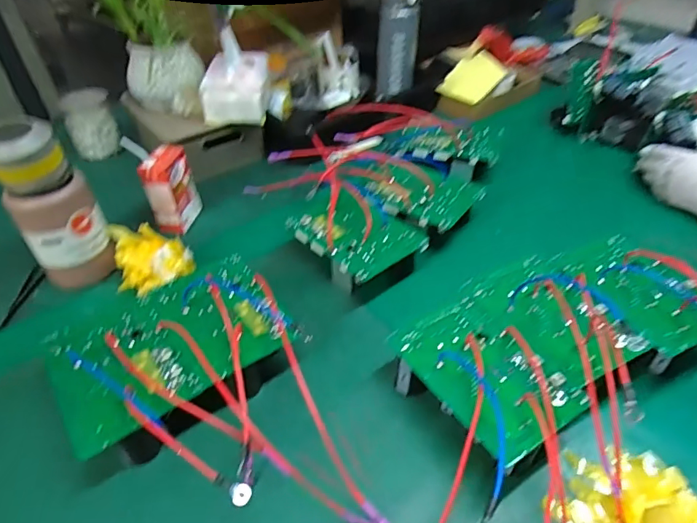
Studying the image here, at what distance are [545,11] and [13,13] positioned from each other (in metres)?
1.885

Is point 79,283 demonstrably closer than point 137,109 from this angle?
Yes

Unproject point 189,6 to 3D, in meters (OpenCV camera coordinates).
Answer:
(-0.268, -0.430, 0.788)

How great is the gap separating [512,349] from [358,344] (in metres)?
0.164

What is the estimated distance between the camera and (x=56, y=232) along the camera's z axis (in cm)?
55.6

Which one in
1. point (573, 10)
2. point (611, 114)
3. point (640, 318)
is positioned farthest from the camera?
point (573, 10)

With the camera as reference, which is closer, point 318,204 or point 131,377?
point 131,377

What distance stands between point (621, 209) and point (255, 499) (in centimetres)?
64.4

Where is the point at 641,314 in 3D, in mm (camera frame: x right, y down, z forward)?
(296, 54, 471)

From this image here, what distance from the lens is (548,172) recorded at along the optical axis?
763mm

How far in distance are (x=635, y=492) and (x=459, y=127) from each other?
574mm

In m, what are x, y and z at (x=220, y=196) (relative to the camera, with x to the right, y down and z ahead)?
(-0.201, -0.102, 0.737)

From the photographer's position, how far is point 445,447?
42.8 centimetres

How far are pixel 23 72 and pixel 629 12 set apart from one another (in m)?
1.543

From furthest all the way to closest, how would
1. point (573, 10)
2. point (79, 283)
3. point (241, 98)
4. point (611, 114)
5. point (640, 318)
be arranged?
point (573, 10) → point (611, 114) → point (241, 98) → point (79, 283) → point (640, 318)

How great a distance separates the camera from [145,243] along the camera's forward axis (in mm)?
602

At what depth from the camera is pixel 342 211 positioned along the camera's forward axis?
2.051 ft

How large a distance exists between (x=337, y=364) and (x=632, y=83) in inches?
28.58

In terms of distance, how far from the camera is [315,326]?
1.763 feet

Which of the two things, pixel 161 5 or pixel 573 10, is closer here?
pixel 161 5

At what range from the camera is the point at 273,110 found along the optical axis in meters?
0.834

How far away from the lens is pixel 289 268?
1.964 feet

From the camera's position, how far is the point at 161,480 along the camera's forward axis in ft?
1.354
